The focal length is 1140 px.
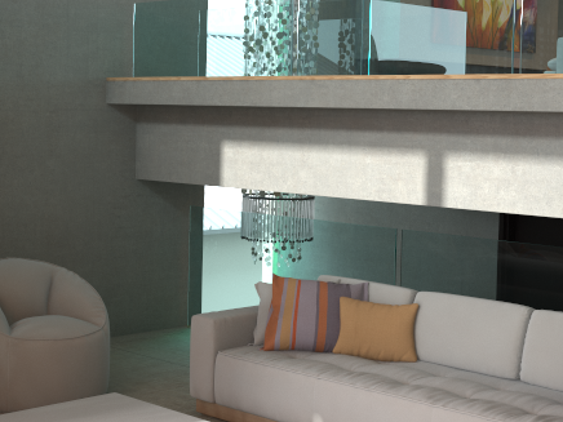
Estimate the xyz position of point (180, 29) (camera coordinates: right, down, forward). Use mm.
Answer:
(-734, -1318, 8190)

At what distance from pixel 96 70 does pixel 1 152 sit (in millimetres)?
998

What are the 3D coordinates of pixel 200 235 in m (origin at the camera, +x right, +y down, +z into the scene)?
(-0.64, 0.19, 9.02)

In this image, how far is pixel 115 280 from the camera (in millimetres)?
8698

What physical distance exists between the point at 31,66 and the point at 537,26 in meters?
3.66

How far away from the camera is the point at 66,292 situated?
23.0 feet

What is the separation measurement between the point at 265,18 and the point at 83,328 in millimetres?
2411

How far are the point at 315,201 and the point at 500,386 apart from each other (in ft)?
13.4

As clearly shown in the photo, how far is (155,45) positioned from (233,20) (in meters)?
0.84

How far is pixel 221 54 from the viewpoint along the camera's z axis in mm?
7898

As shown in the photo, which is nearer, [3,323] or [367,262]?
[3,323]

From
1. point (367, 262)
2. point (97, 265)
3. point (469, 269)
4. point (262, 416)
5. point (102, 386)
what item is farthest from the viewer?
point (97, 265)

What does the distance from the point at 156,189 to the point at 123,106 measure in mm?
726

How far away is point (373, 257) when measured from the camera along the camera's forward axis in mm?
7801

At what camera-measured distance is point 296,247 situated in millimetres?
8300

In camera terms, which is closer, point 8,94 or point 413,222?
point 8,94

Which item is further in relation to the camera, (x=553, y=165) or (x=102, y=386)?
(x=102, y=386)

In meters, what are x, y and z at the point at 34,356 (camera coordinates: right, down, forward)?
(-1.38, 0.81, 6.42)

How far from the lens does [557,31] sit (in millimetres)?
6071

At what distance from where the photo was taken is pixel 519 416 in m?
5.17

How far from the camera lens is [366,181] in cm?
715

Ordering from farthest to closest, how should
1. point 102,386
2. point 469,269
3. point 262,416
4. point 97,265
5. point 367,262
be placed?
point 97,265 > point 367,262 > point 469,269 > point 102,386 > point 262,416

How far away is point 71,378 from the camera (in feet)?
21.4
